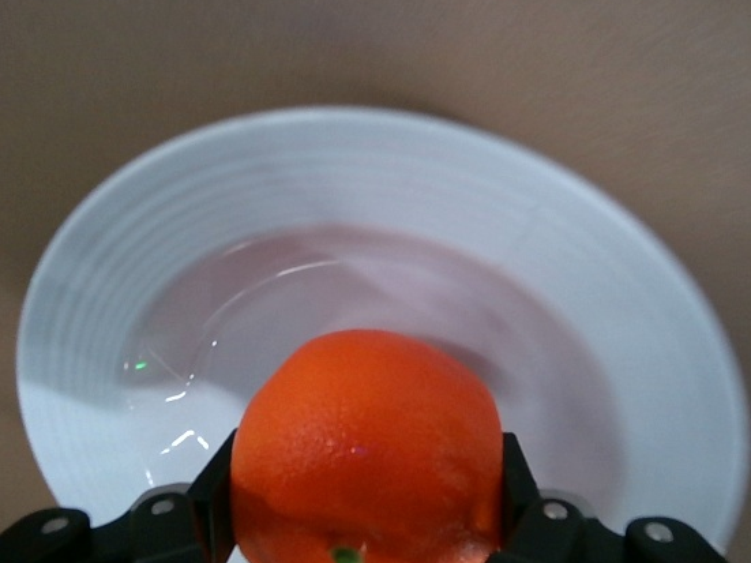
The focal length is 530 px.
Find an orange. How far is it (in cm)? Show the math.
Position in the image: (368, 453)
Opposite edges: (232, 461), (500, 461)
Apparent size = 500 − 232 = 268 px
Physical size ≈ 6.4 cm
Depth = focal length × physical size / apparent size = 530 × 6.4 / 268 = 12.7 cm
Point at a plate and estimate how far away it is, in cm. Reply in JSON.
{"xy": [262, 232], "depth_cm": 15.5}
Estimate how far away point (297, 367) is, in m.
0.13
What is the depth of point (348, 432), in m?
0.12
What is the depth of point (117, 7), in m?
0.14
